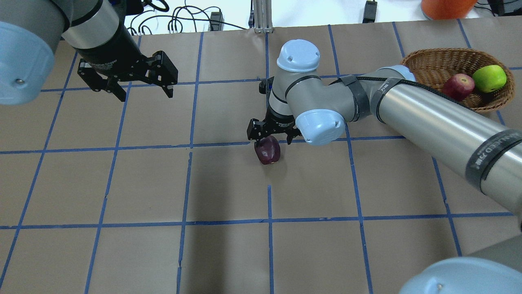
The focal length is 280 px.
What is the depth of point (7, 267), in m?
0.770
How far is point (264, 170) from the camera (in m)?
0.846
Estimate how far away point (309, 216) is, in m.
0.788
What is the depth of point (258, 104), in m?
0.944
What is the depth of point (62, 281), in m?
0.747
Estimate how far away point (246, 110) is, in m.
0.939
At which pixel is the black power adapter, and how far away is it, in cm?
(369, 15), 115.3 cm
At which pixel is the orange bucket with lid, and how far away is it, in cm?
(435, 10), 110.5 cm
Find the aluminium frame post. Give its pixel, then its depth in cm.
(263, 16), 99.5 cm
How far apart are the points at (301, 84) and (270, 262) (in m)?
0.473
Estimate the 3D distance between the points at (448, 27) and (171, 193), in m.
1.123
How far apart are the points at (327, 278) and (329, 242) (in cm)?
8.8
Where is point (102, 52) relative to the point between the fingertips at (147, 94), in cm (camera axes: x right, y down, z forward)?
0.4, -2.7, -16.0
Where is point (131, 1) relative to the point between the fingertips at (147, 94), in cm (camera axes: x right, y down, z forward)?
2.3, -12.0, -11.5
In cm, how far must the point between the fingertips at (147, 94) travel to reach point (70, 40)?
19.2
